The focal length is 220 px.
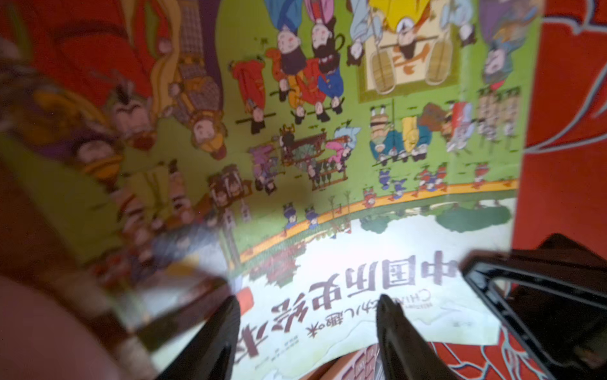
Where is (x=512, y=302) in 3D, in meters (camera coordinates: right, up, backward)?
(0.120, -0.061, -0.125)

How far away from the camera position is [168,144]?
0.068 m

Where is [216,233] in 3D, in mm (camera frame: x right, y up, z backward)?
(-33, -15, -84)

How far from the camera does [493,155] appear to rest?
10.6 centimetres

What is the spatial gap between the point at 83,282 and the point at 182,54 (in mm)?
70

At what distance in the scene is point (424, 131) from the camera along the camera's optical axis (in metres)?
0.097

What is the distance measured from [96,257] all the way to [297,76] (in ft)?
0.276

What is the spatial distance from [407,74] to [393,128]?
0.021m

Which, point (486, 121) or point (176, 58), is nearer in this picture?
point (176, 58)

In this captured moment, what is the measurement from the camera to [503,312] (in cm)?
12.7

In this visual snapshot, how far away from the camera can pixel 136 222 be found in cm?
7.0

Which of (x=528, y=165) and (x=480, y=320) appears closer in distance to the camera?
(x=480, y=320)

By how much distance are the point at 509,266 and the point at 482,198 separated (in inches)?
1.53

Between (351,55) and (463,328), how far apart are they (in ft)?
0.581

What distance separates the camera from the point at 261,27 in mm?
69

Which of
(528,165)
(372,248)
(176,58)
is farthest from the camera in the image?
(528,165)

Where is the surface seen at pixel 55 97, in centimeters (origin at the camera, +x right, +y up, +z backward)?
(-6.1, 2.1, -5.3)

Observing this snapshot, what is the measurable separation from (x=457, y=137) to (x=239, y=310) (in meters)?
0.125

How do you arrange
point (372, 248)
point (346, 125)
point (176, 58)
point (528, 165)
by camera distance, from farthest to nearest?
point (528, 165), point (372, 248), point (346, 125), point (176, 58)

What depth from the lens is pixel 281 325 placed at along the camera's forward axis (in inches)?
4.65

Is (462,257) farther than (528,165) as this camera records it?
No

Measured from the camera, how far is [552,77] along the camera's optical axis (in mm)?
299

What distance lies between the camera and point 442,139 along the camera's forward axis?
0.100 m
